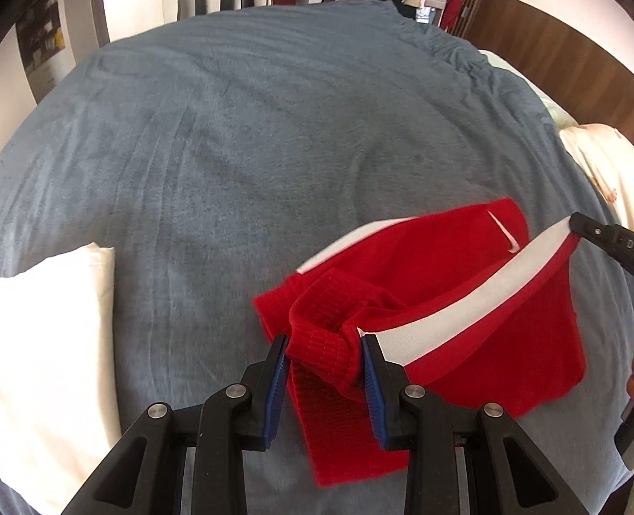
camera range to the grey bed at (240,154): 24.4 centimetres
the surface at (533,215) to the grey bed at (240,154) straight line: 35.5 centimetres
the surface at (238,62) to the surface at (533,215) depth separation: 11.6 centimetres
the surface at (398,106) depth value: 33.3 centimetres
